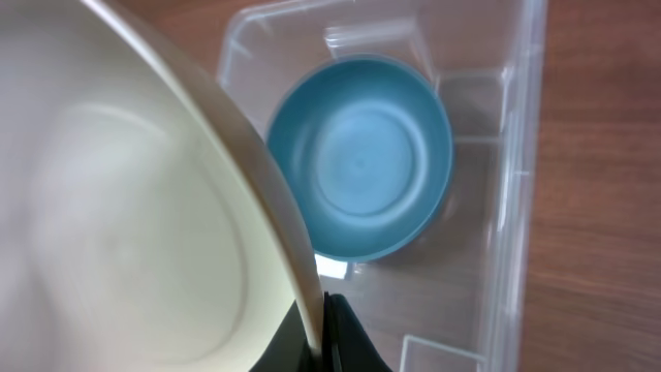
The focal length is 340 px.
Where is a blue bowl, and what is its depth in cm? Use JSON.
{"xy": [362, 133], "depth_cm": 37.0}
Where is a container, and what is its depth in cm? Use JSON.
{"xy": [435, 296], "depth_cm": 33.2}
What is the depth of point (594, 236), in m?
0.29
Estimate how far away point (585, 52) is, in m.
0.32
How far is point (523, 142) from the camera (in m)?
0.33
